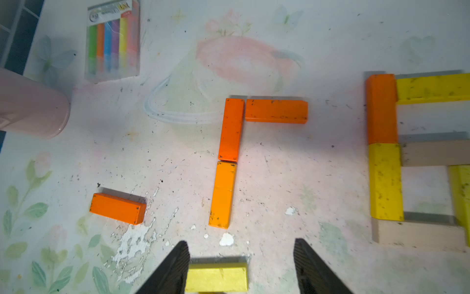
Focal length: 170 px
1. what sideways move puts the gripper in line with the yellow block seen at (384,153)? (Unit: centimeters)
Approximately 18.8 cm to the right.
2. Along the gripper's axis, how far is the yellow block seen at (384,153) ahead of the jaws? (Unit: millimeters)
The yellow block seen at (384,153) is 129 mm ahead.
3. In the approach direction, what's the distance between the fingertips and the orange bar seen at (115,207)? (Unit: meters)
It's 0.135 m.
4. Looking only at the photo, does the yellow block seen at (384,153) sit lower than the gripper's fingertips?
No.
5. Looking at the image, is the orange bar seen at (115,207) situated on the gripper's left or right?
Going by the photo, left.
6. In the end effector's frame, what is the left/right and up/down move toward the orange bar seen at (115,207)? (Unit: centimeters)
The alignment correction needed for the orange bar seen at (115,207) in the gripper's own frame is 19.7 cm to the left and 10.4 cm down.
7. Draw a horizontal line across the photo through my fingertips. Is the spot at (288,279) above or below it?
In the photo, the spot at (288,279) is below the fingertips.
